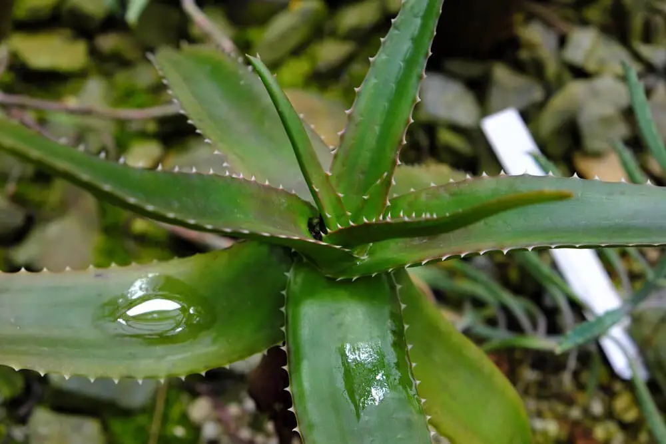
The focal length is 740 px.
The camera is separated from the young inner leaf near (304, 152) by 25.1 centimetres.
Looking through the camera, the water droplet on leaf near (156, 311) is about 26.0 centimetres away.
Looking through the camera, the spot at pixel (110, 314) is about 25.7 centimetres away.
The estimated depth of the spot at pixel (198, 186) from the camera is 24.3 centimetres.
The real-world distance between the water droplet on leaf near (156, 311) and the young inner leaf near (304, 152) is approximately 7.6 centimetres.
In camera coordinates, the spot at pixel (22, 353) has a depth of 24.5 centimetres.
Measured from the camera, the spot at pixel (365, 123) is 27.1 centimetres away.
A string stretched from the spot at pixel (110, 314) to the spot at pixel (198, 186) would measure 5.7 centimetres.
